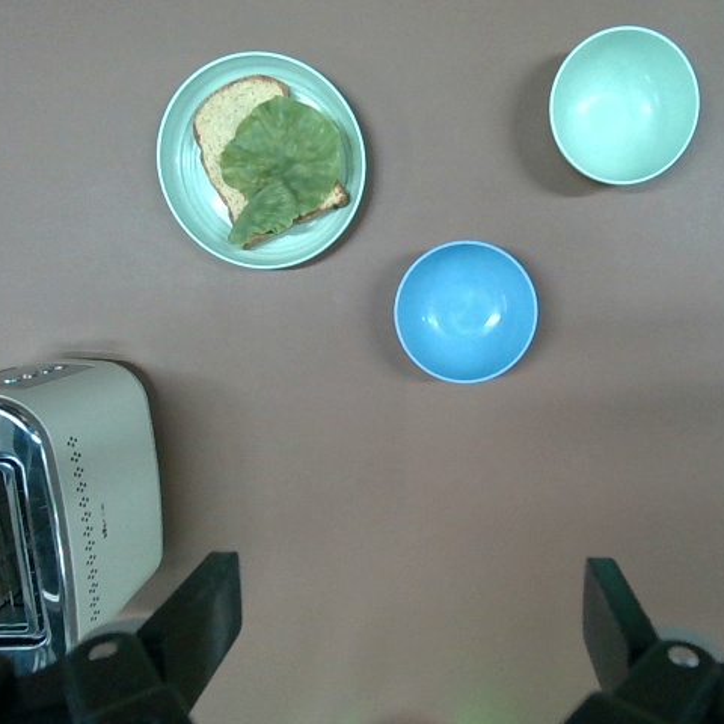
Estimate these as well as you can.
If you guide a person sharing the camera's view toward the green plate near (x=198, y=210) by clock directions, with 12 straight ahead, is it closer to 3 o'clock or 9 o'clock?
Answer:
9 o'clock
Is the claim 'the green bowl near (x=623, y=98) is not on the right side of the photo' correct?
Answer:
no
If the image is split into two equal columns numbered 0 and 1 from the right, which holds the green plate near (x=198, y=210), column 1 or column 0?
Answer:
column 1
